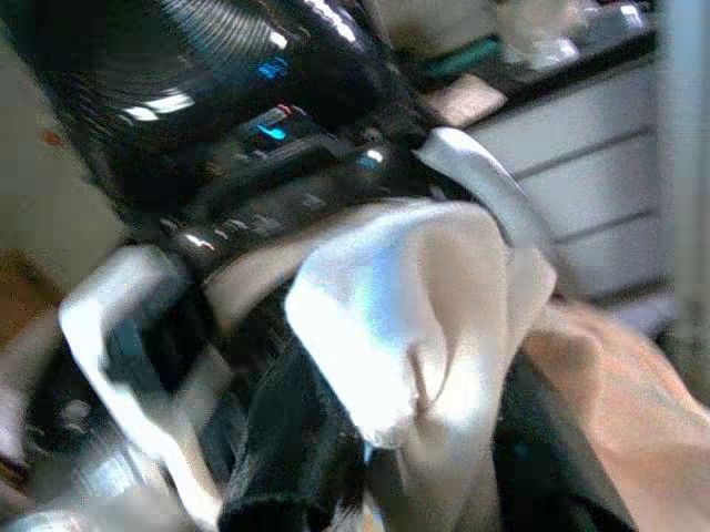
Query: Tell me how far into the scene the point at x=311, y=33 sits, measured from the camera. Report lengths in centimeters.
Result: 59.2
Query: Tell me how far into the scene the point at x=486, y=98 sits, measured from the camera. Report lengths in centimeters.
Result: 98.9
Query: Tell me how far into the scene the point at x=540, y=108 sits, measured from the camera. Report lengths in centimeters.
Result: 92.0
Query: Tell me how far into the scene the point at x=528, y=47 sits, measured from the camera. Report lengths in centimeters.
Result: 101.4
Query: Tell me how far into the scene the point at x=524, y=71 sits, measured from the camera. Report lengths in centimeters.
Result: 103.1
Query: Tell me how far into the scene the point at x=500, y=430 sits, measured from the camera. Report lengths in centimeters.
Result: 6.0
